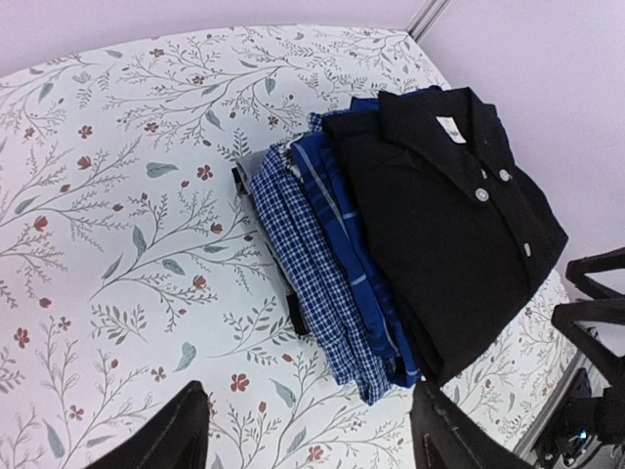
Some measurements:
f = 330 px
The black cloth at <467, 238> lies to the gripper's right.
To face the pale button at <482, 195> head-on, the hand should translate 136 millimeters to the right and 9 millimeters up.
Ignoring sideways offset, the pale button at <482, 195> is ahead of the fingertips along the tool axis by 164 millimeters.
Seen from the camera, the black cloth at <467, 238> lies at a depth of 224 millimeters.
